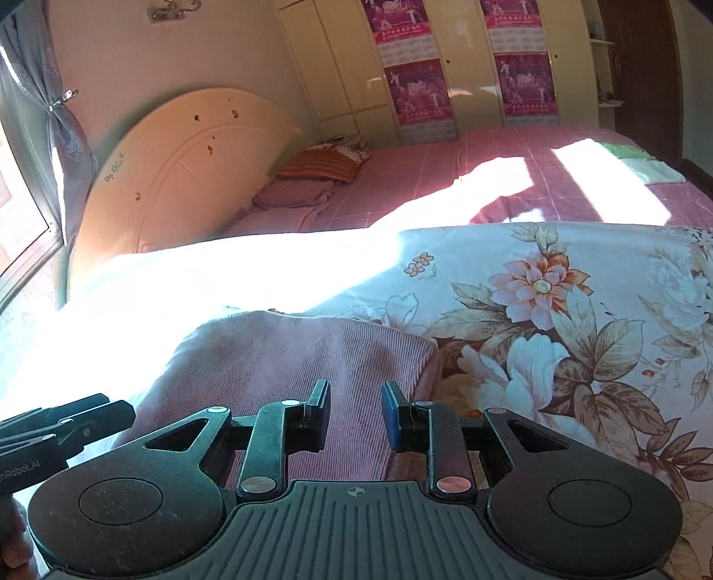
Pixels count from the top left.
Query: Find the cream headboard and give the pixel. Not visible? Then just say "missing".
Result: (178, 179)
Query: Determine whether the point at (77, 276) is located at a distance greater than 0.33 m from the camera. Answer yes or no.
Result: yes
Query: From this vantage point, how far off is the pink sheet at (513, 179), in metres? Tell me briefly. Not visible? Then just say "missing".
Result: Around 0.981 m.
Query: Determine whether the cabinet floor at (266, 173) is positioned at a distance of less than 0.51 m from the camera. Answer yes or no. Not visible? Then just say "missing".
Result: missing
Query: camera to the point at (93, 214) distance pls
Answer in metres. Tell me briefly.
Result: Approximately 0.766 m.
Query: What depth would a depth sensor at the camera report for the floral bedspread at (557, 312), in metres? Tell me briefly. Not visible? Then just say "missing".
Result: Close to 0.239 m.
